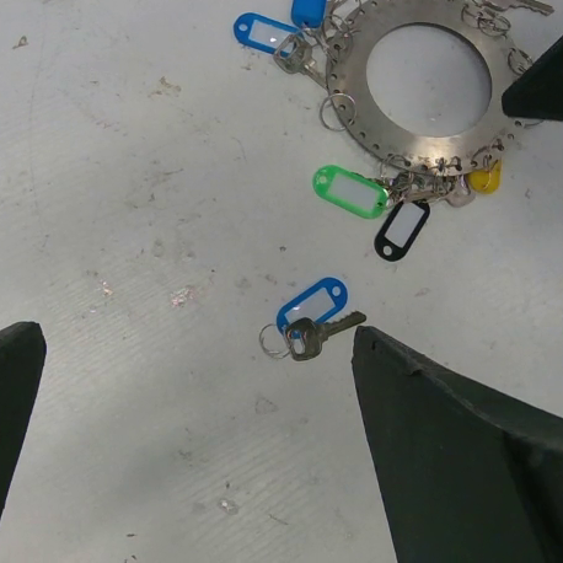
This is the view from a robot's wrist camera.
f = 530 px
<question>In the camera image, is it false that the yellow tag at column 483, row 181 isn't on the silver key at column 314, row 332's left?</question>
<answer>No.</answer>
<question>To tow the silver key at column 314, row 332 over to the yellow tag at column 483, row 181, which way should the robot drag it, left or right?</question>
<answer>Right.</answer>
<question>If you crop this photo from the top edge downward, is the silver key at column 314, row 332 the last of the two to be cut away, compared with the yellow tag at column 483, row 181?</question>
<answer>Yes.</answer>
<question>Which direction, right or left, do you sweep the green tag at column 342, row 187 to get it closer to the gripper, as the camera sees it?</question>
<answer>Left.</answer>
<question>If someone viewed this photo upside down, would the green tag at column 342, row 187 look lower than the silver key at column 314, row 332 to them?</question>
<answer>Yes.</answer>
